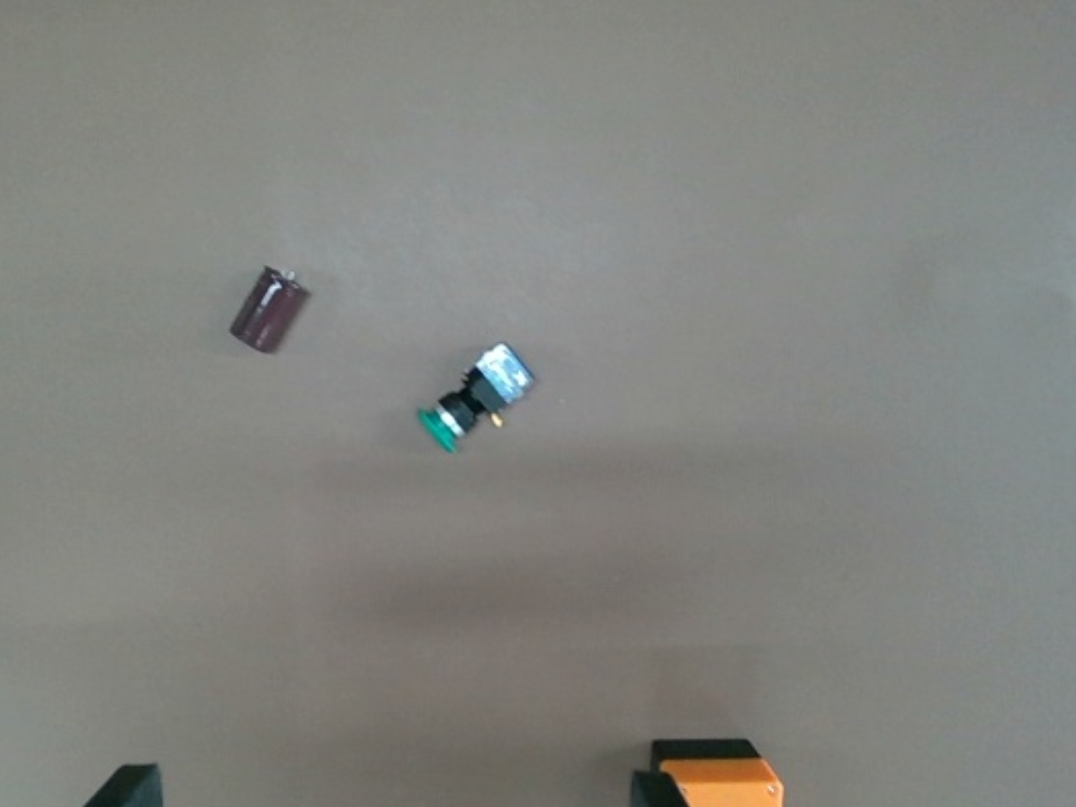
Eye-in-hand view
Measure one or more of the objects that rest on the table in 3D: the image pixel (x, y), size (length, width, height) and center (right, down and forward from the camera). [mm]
- dark brown battery: [276, 297], [54, 31, 25], [-179, -63, 532] mm

